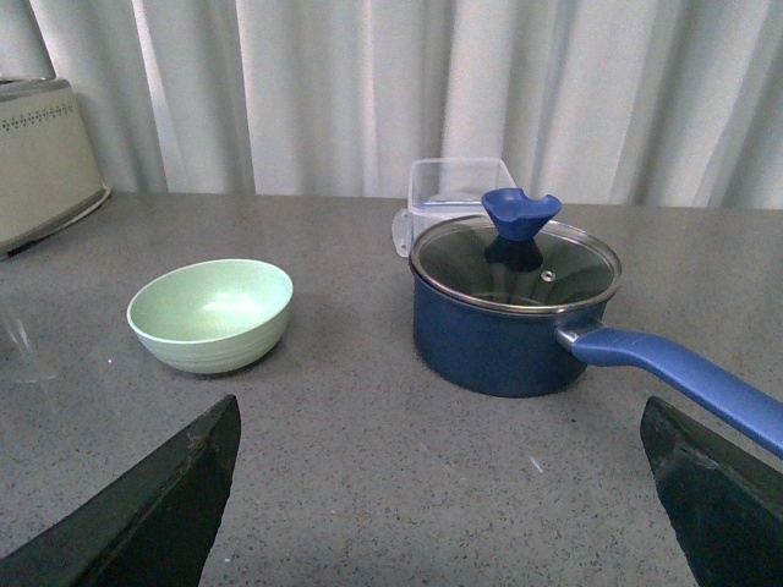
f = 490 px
Q: If you pull the long handle toward the centre of the photo, on which side of it are you, left or right?
A: left
Q: In normalised coordinates running from -1 at the right edge to +1 at the left edge, is the long handle's horizontal coordinate negative or positive?
A: negative
